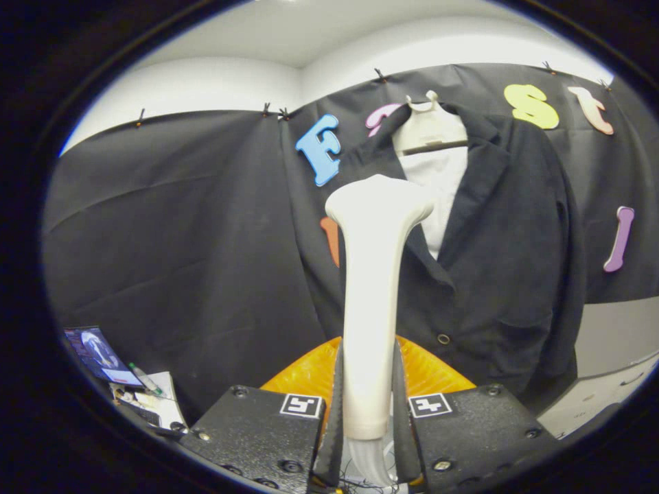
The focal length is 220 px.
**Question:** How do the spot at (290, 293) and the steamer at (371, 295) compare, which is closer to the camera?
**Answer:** the steamer at (371, 295)

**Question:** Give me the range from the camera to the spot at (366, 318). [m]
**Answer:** 0.117 m

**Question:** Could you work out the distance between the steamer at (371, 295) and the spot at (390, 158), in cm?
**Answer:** 31.9 cm

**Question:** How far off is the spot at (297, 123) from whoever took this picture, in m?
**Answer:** 0.997 m

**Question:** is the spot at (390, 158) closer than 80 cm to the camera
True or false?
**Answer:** true

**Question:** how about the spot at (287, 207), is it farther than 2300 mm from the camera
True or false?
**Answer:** false

